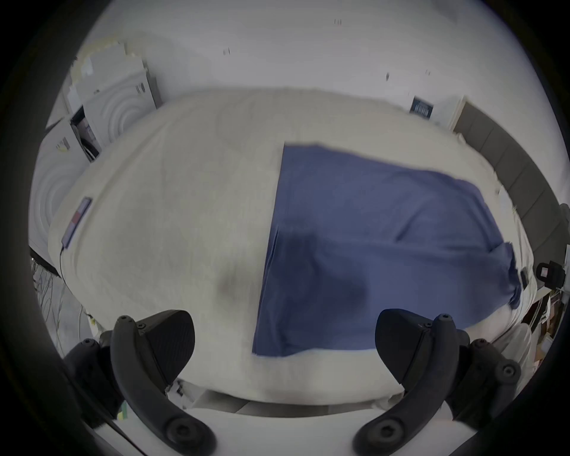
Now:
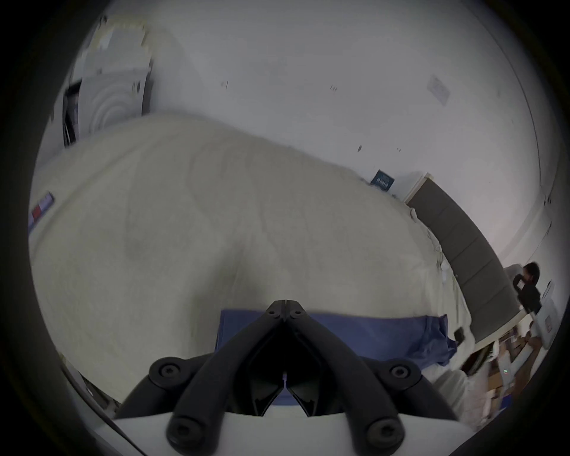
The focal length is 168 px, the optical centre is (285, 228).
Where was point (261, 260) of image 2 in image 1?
[308, 179]
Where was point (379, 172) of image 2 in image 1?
[415, 99]
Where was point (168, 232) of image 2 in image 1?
[205, 175]
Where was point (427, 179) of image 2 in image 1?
[465, 102]
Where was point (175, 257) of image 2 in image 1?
[215, 193]
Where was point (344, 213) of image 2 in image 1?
[388, 134]
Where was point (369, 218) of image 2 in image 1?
[416, 140]
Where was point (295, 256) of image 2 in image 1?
[345, 172]
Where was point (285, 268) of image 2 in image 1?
[336, 184]
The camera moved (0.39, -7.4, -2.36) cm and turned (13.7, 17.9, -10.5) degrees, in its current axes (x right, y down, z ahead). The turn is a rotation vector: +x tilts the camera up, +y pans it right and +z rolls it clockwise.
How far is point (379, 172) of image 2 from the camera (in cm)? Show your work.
Match in image 1: (415, 99)
Lens distortion: too large to triangulate
Estimated depth ≈ 109.2 cm
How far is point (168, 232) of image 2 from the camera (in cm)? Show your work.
Match in image 1: (205, 175)
Lens distortion: too large to triangulate
Estimated depth ≈ 26.1 cm
